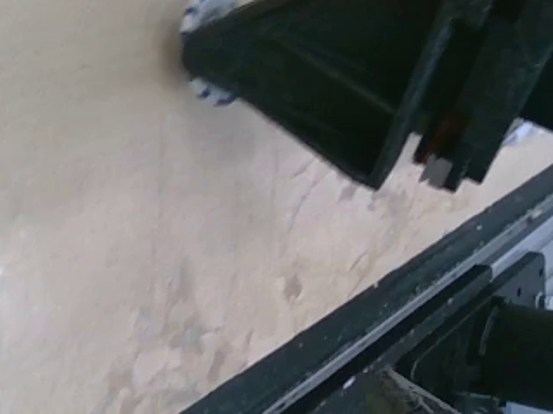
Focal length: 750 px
How far is the point at (505, 99) from where the picture was taken (metres)? Number only. Answer: 0.197
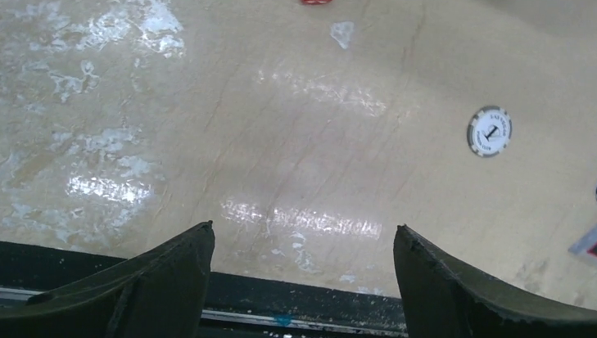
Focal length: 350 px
How far is the point at (42, 160) from where the picture was taken (metres)? Number only. Answer: 0.213
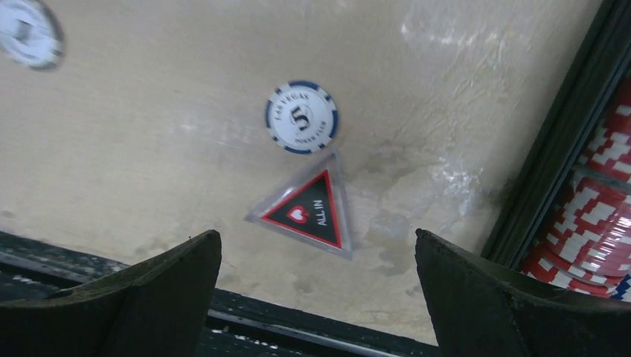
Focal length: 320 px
How far is the point at (530, 33) from where the picture was taken (metres)? Number only. Answer: 0.148
